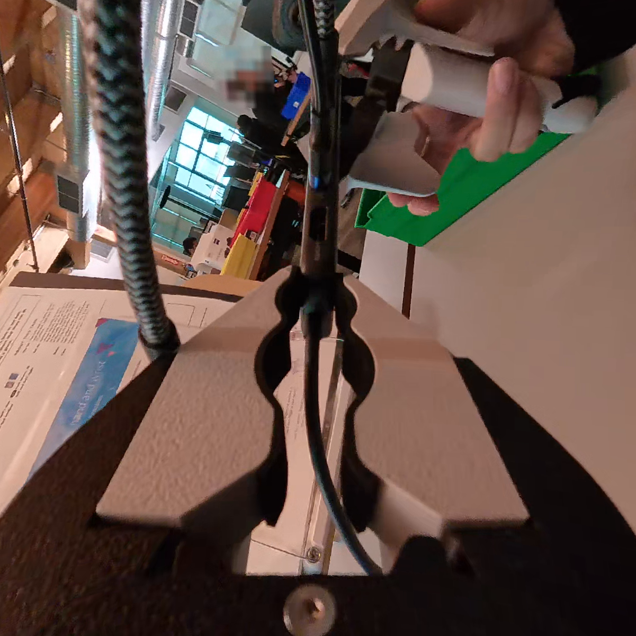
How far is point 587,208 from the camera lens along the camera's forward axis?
0.365 m

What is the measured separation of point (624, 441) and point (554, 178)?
0.264 meters

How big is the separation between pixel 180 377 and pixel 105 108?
5.2 centimetres

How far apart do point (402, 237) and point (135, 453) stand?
0.565 m

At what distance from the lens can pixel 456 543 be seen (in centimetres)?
6.2

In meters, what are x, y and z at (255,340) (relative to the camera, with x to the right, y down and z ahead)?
(-0.015, 0.005, 0.100)

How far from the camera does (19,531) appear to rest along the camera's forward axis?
61 mm

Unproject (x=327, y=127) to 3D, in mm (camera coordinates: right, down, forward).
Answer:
(2, -56, 126)

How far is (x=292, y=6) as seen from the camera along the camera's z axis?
259mm

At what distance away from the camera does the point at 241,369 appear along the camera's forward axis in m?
0.092

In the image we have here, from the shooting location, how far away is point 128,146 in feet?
0.210

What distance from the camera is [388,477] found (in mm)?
69

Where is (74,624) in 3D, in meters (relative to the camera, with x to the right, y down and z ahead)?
(-0.028, 0.035, 0.049)

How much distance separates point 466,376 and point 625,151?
0.371m

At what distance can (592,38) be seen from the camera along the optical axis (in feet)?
0.755

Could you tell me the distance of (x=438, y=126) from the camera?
0.836 ft
